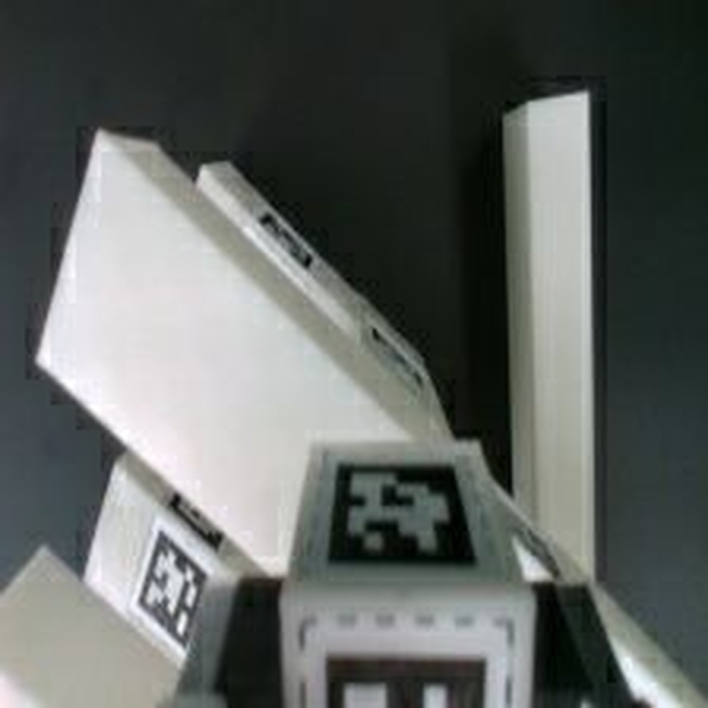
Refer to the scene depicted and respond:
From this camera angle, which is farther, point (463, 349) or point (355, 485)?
point (463, 349)

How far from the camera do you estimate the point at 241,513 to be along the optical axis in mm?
106

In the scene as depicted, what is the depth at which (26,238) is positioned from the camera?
201 mm

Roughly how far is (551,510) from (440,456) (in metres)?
0.112

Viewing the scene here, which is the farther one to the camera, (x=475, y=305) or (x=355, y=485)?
(x=475, y=305)

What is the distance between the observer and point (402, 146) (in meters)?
0.198

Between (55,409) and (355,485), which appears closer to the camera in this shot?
(355,485)

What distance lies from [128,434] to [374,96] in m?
0.126

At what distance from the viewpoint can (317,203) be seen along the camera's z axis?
200 mm

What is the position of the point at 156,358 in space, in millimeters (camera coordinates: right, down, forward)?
(-42, 1, 103)

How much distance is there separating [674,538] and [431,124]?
0.469ft

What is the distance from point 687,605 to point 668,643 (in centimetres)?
1.2

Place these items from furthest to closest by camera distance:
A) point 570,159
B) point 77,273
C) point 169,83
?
point 169,83 → point 570,159 → point 77,273

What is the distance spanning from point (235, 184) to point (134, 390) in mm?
89

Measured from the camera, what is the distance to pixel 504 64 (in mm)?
195

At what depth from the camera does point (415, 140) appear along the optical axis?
0.198 m

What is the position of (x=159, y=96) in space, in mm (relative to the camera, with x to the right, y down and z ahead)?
(-78, -56, 196)

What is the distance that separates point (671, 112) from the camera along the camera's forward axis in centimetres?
19.7

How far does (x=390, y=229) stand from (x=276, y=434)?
0.354ft

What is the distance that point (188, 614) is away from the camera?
0.183 metres

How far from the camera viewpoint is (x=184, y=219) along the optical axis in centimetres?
10.1

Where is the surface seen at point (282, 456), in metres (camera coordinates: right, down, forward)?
(-0.016, 0.013, 0.105)

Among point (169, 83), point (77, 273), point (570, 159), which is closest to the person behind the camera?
point (77, 273)
